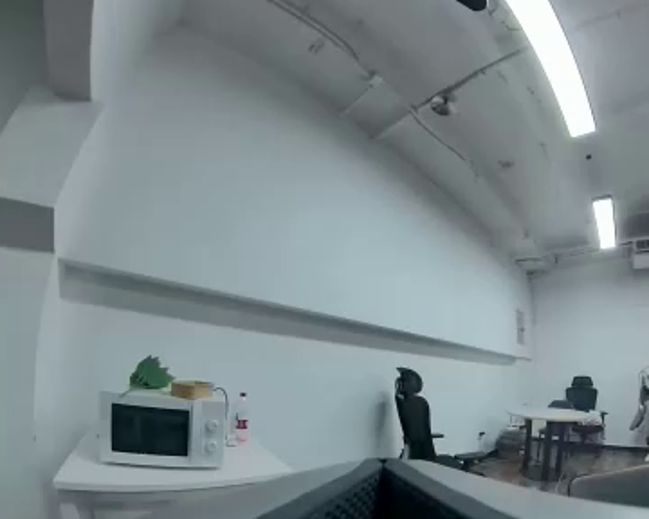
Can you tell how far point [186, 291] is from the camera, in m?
The camera is 1.355 meters from point [186, 291].
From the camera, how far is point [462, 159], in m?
Close to 2.229 meters.
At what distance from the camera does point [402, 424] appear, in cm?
Roughly 160.6 centimeters from the viewpoint.
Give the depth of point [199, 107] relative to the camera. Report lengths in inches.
Roughly 59.1 inches from the viewpoint.
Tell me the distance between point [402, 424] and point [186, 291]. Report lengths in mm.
I get 1624 millimeters.
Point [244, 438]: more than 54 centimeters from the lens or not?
yes
